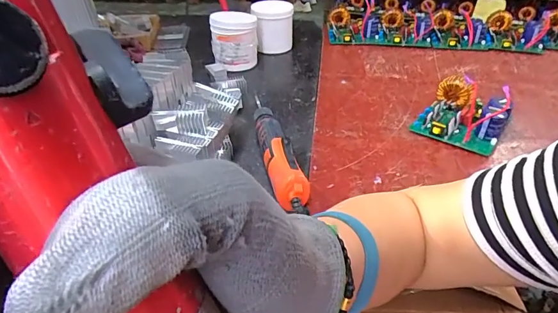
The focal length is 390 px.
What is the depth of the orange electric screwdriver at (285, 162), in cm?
54.8
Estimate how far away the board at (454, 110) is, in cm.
60.7
